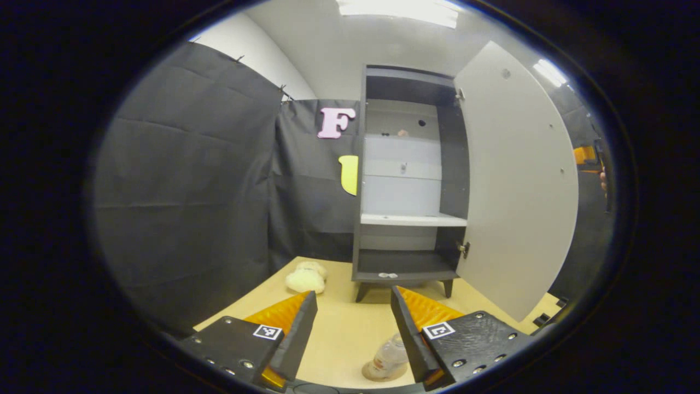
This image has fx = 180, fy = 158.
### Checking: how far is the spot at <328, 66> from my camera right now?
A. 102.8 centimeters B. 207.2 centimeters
B

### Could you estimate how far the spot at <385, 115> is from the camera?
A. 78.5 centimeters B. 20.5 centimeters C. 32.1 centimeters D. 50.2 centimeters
A

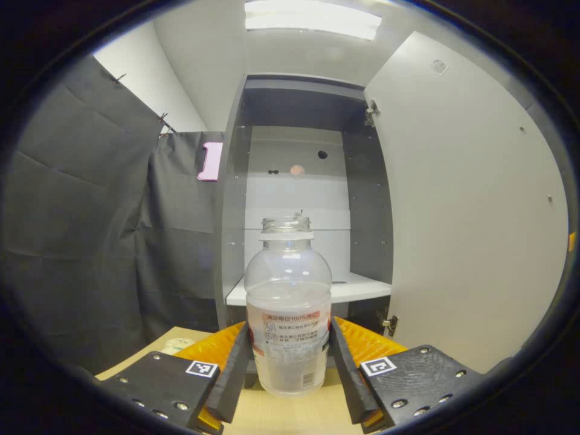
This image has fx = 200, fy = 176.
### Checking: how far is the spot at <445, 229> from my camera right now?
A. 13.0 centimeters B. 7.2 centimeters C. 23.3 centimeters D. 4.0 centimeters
C

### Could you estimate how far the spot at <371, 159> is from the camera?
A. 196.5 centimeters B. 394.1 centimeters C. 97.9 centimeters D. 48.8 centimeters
D

